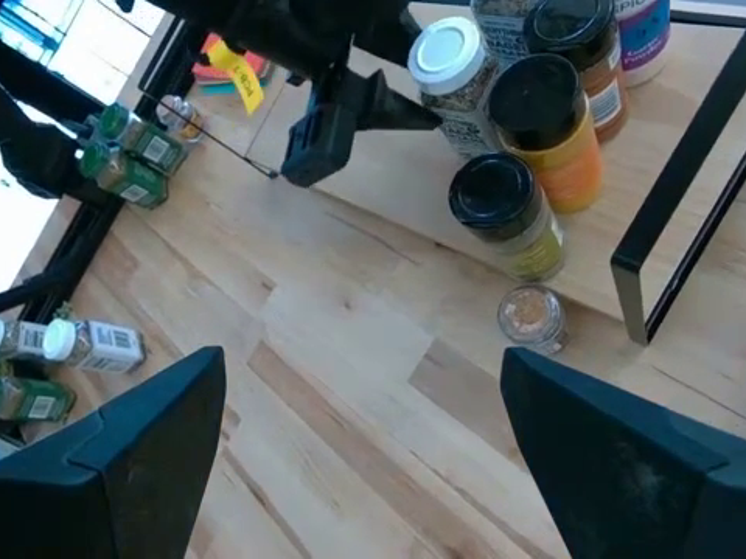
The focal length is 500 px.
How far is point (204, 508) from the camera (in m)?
0.500
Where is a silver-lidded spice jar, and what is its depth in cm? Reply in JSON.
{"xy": [453, 64], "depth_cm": 28.7}
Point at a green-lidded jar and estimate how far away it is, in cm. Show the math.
Pixel: (14, 398)
Endpoints: (24, 379), (24, 420)
Span in the image = 420 - 379 = 41 px
True span: about 5.1 cm
Distance = focal length * true span / span in the image = 500 * 5.1 / 41 = 62.2 cm
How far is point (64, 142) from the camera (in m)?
0.637
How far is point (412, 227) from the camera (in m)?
0.405
